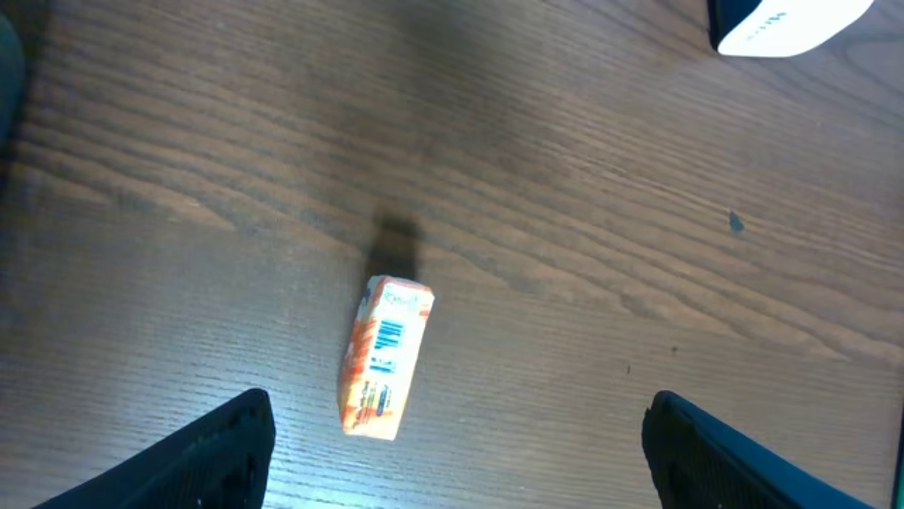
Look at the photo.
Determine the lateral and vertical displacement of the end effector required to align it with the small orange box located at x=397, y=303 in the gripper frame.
1.1in to the left; 1.7in down
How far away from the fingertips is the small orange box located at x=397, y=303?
4.9in
